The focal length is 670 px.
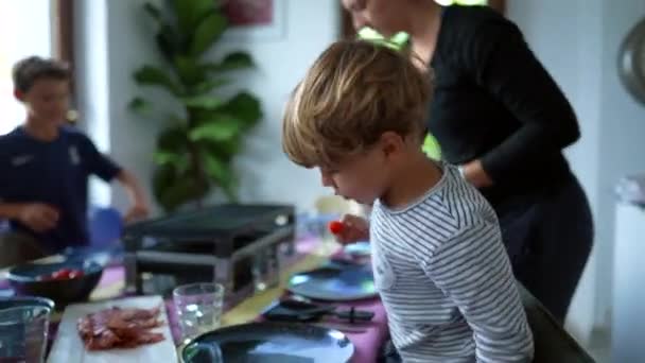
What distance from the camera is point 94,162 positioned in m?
2.55

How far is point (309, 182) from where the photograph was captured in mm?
3783

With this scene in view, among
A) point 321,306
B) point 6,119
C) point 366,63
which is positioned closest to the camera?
point 366,63

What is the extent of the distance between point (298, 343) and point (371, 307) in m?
0.29

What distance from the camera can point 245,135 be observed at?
3826mm

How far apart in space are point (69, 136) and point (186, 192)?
4.02ft

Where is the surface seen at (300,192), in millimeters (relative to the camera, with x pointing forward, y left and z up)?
(3812, 124, -63)

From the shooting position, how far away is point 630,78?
10.4 ft

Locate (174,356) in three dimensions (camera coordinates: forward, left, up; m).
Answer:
(1.12, 0.25, -0.29)

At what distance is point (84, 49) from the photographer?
339cm

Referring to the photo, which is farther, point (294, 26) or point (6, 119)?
point (294, 26)

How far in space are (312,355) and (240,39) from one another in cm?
296

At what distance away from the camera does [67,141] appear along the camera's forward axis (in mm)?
2469

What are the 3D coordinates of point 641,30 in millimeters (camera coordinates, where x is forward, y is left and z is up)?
(3148, -1498, 710)

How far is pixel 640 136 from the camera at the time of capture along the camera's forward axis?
10.9 feet

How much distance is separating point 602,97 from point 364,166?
8.82ft

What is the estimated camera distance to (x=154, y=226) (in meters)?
1.58

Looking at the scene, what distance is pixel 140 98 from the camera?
3.57 metres

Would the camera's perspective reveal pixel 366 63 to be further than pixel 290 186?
No

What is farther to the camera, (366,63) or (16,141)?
(16,141)

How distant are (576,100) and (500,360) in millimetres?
2817

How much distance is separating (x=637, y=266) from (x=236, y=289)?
5.26 feet

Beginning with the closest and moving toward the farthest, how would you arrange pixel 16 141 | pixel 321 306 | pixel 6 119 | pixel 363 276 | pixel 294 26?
pixel 321 306 < pixel 363 276 < pixel 16 141 < pixel 6 119 < pixel 294 26
